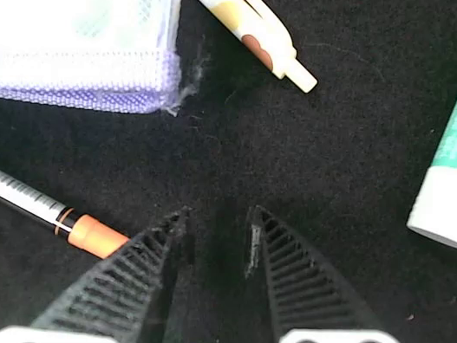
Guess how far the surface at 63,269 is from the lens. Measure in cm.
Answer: Around 14.2 centimetres.
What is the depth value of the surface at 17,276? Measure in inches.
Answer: The camera is 5.6 inches from the surface at 17,276.
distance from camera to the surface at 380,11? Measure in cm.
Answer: Roughly 14.6 centimetres.
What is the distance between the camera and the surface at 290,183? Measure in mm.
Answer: Estimated at 143 millimetres.
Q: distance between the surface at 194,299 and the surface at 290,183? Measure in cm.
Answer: The distance is about 5.4 centimetres.
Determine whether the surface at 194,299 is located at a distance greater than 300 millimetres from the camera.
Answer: no
